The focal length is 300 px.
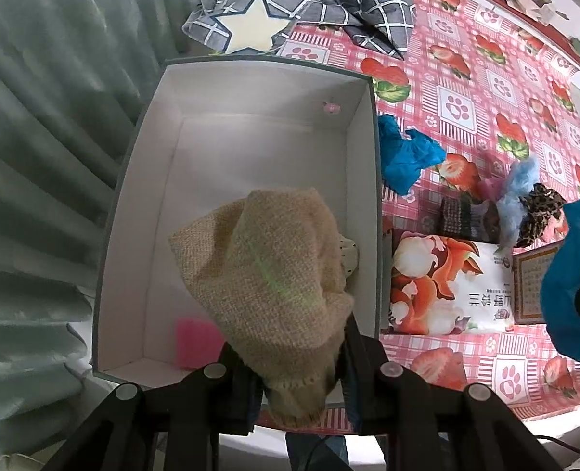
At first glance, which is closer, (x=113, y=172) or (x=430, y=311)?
(x=430, y=311)

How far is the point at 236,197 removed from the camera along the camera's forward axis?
306 mm

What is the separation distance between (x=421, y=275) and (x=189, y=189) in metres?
0.246

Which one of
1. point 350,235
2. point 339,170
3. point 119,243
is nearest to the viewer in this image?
point 119,243

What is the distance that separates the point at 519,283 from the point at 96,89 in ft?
2.975

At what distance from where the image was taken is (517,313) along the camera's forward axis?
23.2cm

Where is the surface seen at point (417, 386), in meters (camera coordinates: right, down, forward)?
(0.034, 0.040, 0.067)

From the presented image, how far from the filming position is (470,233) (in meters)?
0.271

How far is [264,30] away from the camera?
14.01 inches

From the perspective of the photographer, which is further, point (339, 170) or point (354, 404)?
point (339, 170)

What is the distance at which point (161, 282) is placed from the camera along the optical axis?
27.8cm

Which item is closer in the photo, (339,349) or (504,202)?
(339,349)

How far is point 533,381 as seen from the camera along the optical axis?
26.8 centimetres

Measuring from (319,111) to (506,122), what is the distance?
1.126 feet

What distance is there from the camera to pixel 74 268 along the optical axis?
2.205 ft

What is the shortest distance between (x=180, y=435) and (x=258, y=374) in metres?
0.031

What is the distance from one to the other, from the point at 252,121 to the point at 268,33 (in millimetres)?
163

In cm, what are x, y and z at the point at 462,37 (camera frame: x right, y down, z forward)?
(35.0, -41.3, 43.3)

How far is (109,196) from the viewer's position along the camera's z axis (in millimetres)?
769

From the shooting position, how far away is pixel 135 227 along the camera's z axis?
0.235 m

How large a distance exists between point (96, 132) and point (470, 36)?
962 mm

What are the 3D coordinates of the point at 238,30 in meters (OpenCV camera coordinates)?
(-0.078, -0.296, 0.350)

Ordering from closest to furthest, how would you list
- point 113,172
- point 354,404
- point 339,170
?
point 354,404 → point 339,170 → point 113,172
